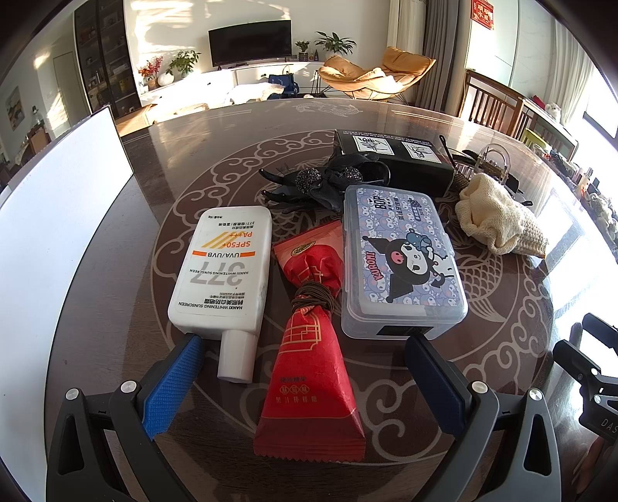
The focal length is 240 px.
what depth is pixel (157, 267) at 14.5 centimetres
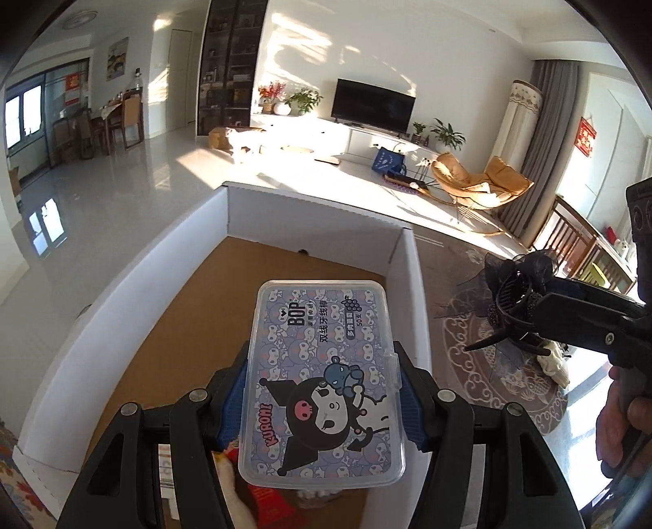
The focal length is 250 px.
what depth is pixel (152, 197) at 163.9 centimetres
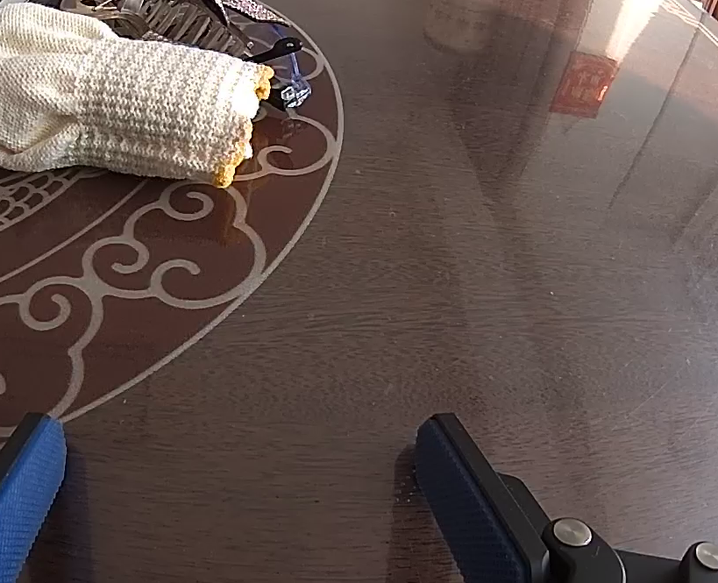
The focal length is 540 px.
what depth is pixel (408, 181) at 19.4 centimetres
